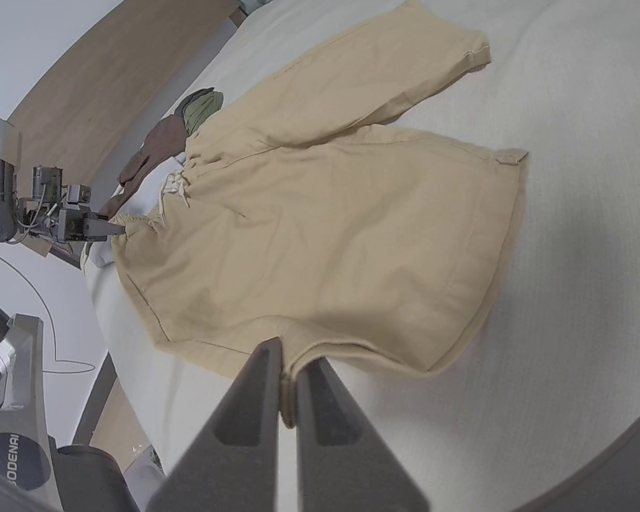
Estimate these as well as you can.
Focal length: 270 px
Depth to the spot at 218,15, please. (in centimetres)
About 91.6 centimetres from the camera.
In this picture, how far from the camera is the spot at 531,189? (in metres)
That's 0.137 metres.
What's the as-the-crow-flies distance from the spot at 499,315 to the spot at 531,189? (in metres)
Around 0.076 metres, point to point.
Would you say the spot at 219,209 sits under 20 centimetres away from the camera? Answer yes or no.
No.
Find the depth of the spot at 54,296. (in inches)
It's roughly 28.5 inches from the lens.
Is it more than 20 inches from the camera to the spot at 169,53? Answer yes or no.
Yes.
